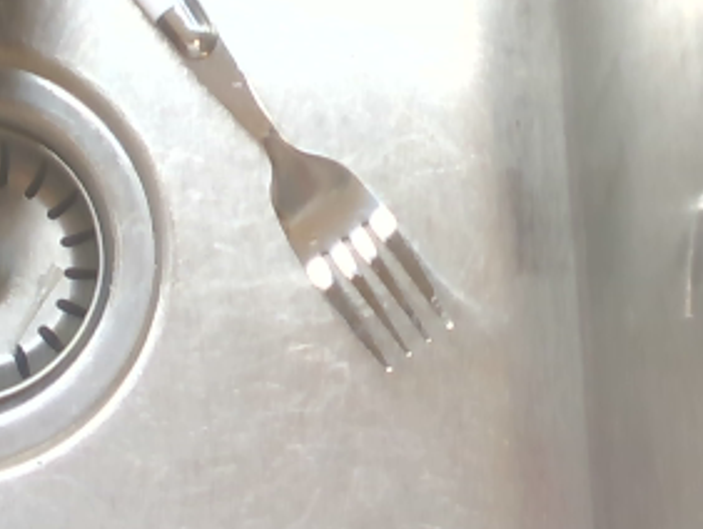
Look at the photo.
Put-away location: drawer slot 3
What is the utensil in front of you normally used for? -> It is normally used for picking up food and eating it.
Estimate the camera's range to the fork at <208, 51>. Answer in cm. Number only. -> 40.8
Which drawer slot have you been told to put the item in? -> It should go in drawer slot 3.
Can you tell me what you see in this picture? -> A metal fork lies in a scratched stainless steel sink, beside a round drain with a slotted strainer.
